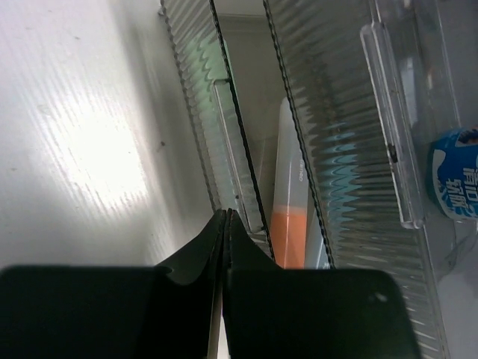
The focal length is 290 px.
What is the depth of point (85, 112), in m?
0.20
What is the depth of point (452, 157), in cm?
18.7
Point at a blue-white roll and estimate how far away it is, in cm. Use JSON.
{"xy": [454, 183], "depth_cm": 18.6}
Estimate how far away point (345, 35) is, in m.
0.11
